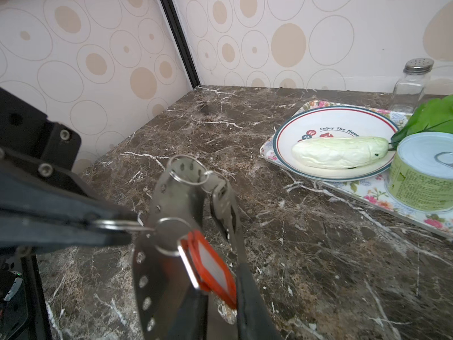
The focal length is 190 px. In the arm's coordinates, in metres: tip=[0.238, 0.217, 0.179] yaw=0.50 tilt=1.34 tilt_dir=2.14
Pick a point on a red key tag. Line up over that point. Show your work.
Red key tag: pixel (210, 266)
Going straight down, the gripper lands at: (222, 277)
Gap right in the picture ≈ -0.001 m
Gap up in the picture ≈ -0.003 m
Picture right, in the arm's axes = (cos(yaw), sin(yaw)) = (cos(0.50), sin(0.50)) = (0.878, 0.479)
Picture up, in the arm's axes = (-sin(yaw), cos(yaw)) = (-0.479, 0.878)
Move = gap right × picture right + gap up × picture up = -0.001 × (0.878, 0.479) + (-0.003) × (-0.479, 0.878) = (0.001, -0.003) m
Goal = tip + move = (0.238, 0.217) + (0.001, -0.003) = (0.239, 0.214) m
Distance to move = √(0.001² + (-0.003)²) = 0.003 m
Lined up before moving (within 0.02 m)? 0.003 < 0.02, so yes
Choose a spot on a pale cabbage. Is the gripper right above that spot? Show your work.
Pale cabbage: pixel (338, 151)
Going straight down, the gripper lands at: (222, 277)
Gap right in the picture ≈ 0.149 m
Gap up in the picture ≈ 0.196 m
Picture right, in the arm's axes = (cos(yaw), sin(yaw)) = (cos(0.50), sin(0.50)) = (0.878, 0.479)
Picture up, in the arm's axes = (-sin(yaw), cos(yaw)) = (-0.479, 0.878)
Move = gap right × picture right + gap up × picture up = 0.149 × (0.878, 0.479) + 0.196 × (-0.479, 0.878) = (0.037, 0.243) m
Goal = tip + move = (0.238, 0.217) + (0.037, 0.243) = (0.275, 0.460) m
Distance to move = √(0.037² + 0.243²) = 0.246 m
Lined up (within 0.02 m)? 0.246 ≥ 0.02, so no
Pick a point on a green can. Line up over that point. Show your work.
Green can: pixel (435, 170)
Going straight down, the gripper lands at: (222, 277)
Gap right in the picture ≈ 0.217 m
Gap up in the picture ≈ 0.121 m
Picture right, in the arm's axes = (cos(yaw), sin(yaw)) = (cos(0.50), sin(0.50)) = (0.878, 0.479)
Picture up, in the arm's axes = (-sin(yaw), cos(yaw)) = (-0.479, 0.878)
Move = gap right × picture right + gap up × picture up = 0.217 × (0.878, 0.479) + 0.121 × (-0.479, 0.878) = (0.133, 0.210) m
Goal = tip + move = (0.238, 0.217) + (0.133, 0.210) = (0.371, 0.427) m
Distance to move = √(0.133² + 0.210²) = 0.249 m
Lined up before moving (within 0.02 m)? 0.249 ≥ 0.02, so no
